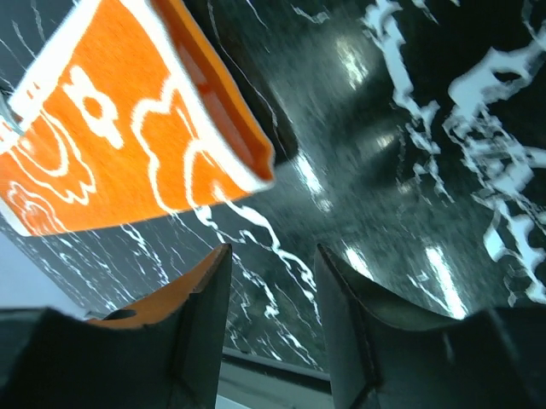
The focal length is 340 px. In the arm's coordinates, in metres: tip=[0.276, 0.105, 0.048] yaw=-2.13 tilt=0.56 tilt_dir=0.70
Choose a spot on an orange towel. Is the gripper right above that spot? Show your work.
Orange towel: at (139, 125)
Going straight down, the gripper lands at: (312, 201)
Offset right in the image ~ -0.109 m
Offset up in the image ~ 0.023 m
Image right, in the arm's axes = (cos(yaw), sin(yaw)) = (cos(-2.13), sin(-2.13)) = (-0.531, -0.848)
Image up, in the arm's axes = (-sin(yaw), cos(yaw)) = (0.848, -0.531)
Move = offset right * image right + offset up * image up = -0.109 * (-0.531, -0.848) + 0.023 * (0.848, -0.531) = (0.077, 0.080) m
Goal = tip + move = (0.276, 0.105) + (0.077, 0.080) = (0.353, 0.185) m
Length of the move = sqrt(0.077**2 + 0.080**2) = 0.111 m
Lined up (within 0.02 m)? 0.111 >= 0.02, so no
